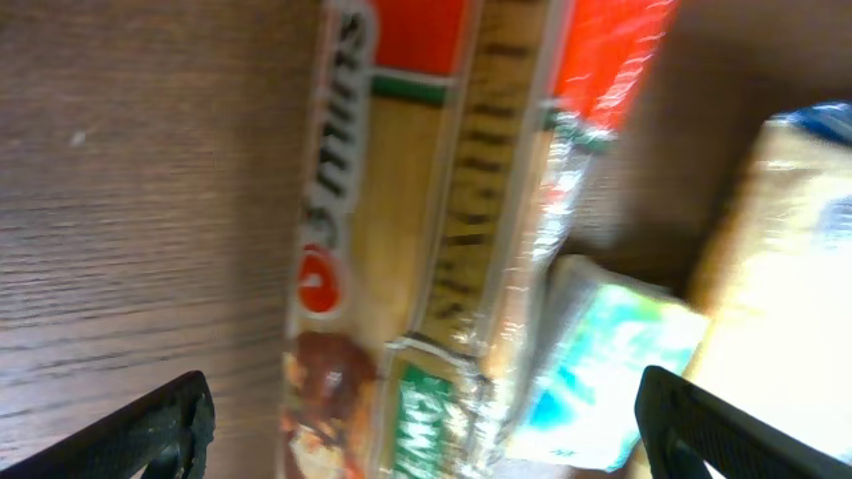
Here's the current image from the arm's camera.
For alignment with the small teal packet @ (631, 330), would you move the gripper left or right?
Right
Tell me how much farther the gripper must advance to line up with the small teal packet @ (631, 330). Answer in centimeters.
4.6 cm
